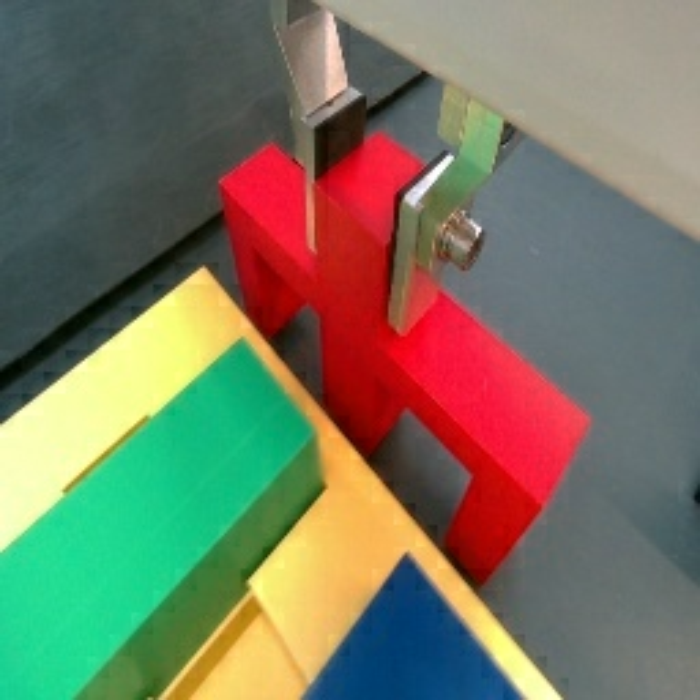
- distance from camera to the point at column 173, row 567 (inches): 4
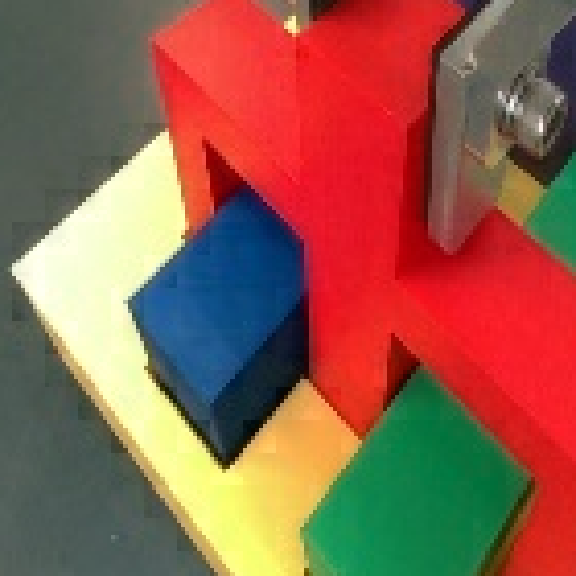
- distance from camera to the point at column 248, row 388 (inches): 7
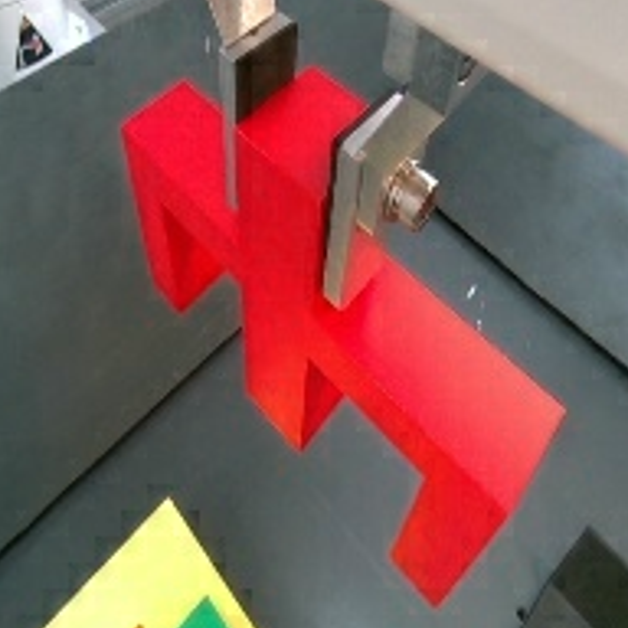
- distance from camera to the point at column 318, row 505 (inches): 15
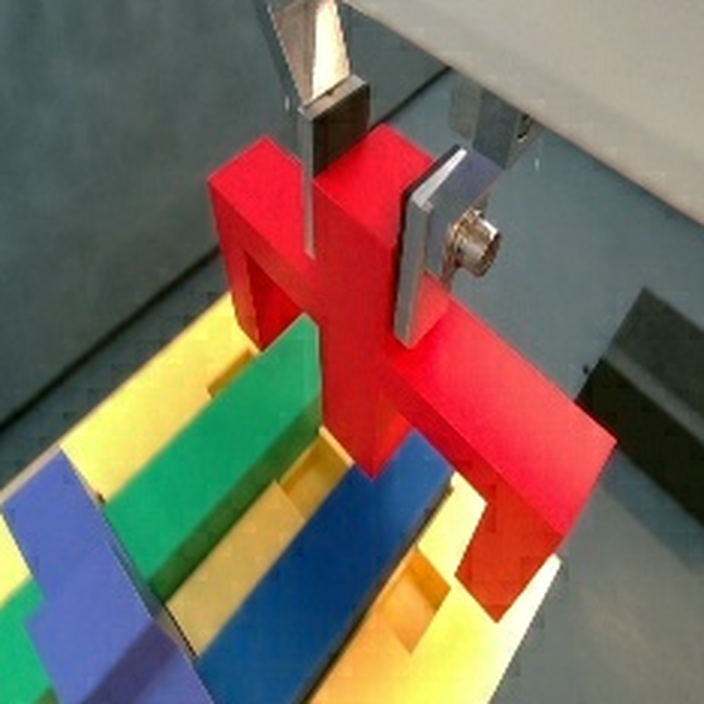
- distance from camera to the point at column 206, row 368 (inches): 11
